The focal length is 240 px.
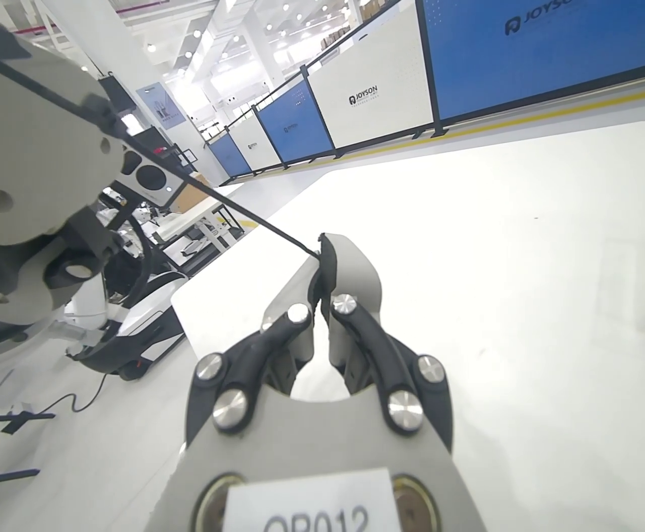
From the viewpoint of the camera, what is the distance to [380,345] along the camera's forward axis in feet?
0.241

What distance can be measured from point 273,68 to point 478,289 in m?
6.541

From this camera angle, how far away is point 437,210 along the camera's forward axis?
344mm

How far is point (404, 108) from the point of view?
225.8cm

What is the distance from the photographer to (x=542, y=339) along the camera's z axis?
169 mm

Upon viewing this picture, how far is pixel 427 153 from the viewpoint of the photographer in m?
2.020

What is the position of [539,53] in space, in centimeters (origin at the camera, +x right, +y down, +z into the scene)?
(142.6, -133.9, 152.6)

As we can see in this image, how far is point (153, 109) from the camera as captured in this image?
3794 millimetres

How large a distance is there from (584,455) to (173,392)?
1.575 metres

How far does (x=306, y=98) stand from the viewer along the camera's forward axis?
286.0cm

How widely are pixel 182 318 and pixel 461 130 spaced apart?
8.190 ft

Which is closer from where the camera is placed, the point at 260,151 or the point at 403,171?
the point at 403,171

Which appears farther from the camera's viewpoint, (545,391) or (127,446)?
(127,446)

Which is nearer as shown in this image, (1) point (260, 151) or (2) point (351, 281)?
(2) point (351, 281)

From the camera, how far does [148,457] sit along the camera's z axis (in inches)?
38.63

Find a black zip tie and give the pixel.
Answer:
(242, 208)

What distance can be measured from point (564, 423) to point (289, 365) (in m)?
0.172

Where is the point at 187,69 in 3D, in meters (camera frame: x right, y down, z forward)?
(-3.050, -3.973, 4.881)
